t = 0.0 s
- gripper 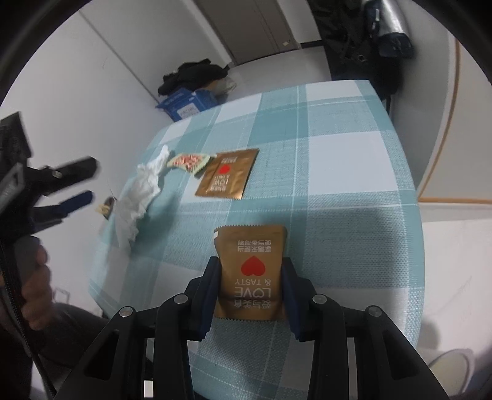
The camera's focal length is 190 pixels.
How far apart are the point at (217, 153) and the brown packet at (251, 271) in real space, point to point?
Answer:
Approximately 16.6 cm.
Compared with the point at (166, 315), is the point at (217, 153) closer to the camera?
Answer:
no
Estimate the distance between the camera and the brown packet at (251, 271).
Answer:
10.6 cm from the camera.
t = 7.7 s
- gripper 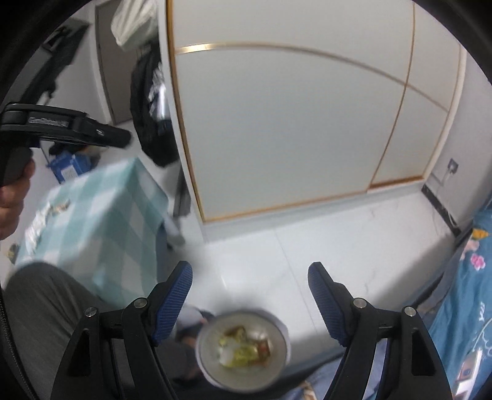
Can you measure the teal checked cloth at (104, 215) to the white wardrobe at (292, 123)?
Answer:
About 51.6 cm apart.
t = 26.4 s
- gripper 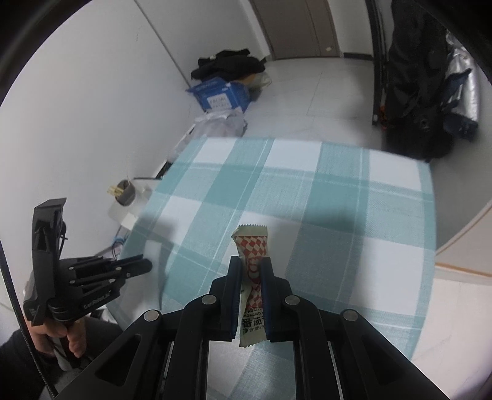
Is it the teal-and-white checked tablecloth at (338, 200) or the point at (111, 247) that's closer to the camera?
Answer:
That would be the teal-and-white checked tablecloth at (338, 200).
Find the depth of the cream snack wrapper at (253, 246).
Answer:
It's roughly 12.7 cm from the lens.
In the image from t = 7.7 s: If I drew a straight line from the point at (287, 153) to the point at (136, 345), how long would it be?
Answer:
I get 58.0 cm.
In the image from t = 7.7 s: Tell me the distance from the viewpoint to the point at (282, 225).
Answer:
It's about 83.7 cm away.
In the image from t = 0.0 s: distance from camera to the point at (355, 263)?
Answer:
Roughly 10.5 cm.
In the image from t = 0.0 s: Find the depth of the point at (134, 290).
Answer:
That's 18.1 cm.
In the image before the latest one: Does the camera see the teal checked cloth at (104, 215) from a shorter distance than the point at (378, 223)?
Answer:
yes
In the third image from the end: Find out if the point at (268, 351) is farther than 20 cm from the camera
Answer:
no
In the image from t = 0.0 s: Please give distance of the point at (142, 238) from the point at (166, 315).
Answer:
Just about 18.6 cm.
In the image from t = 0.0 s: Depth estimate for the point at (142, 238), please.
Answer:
Close to 21.6 cm.
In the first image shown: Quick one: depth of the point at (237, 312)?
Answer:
Around 10.1 cm.
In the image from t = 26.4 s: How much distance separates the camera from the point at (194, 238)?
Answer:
Roughly 24.2 cm from the viewpoint.
